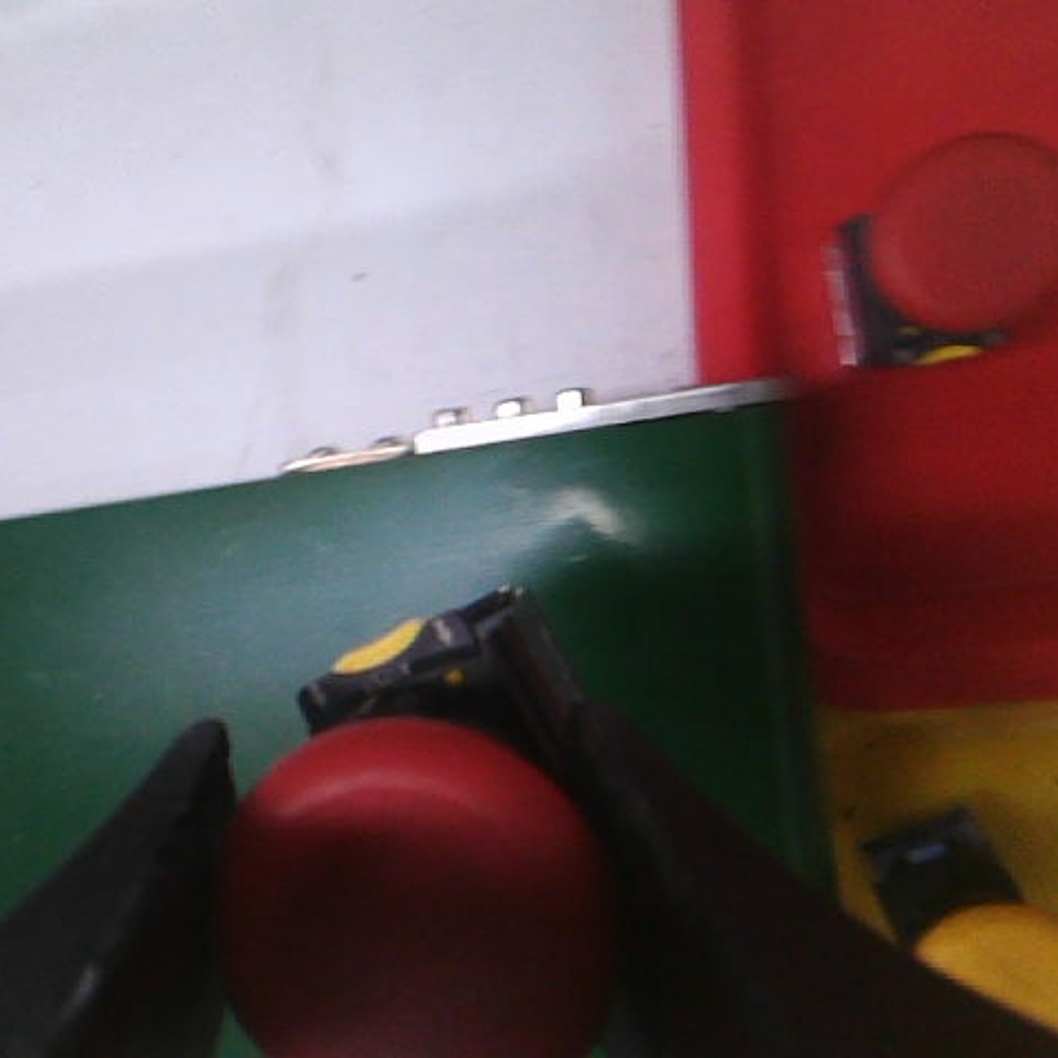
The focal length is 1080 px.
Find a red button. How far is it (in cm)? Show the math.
Position in the image: (977, 230)
Opposite edges: (976, 135), (976, 331)
Span in the image = 331 - 135 = 196 px
True span: about 3.7 cm
Distance = focal length * true span / span in the image = 1080 * 3.7 / 196 = 20.4 cm
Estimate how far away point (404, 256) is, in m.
0.313
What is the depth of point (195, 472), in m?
0.327
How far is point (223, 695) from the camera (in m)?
0.252
